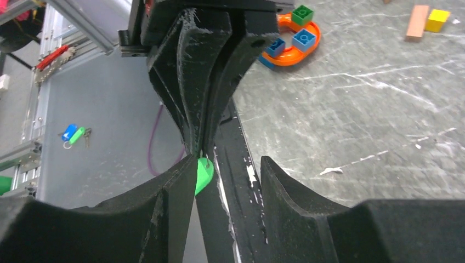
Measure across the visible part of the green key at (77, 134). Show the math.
Physical span ~ 5.0 cm
Endpoints: (69, 143), (84, 128)
Apparent span = sqrt((84 - 69)**2 + (143 - 128)**2) = 21 px
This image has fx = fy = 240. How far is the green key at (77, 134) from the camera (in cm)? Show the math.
Depth = focal length * physical span / apparent span = 240 * 5.0 / 21 = 57.1 cm
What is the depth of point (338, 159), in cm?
39.4
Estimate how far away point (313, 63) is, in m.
0.478
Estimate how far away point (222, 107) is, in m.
0.161
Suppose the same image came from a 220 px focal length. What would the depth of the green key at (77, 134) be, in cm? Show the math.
Depth = focal length * physical span / apparent span = 220 * 5.0 / 21 = 52.4 cm
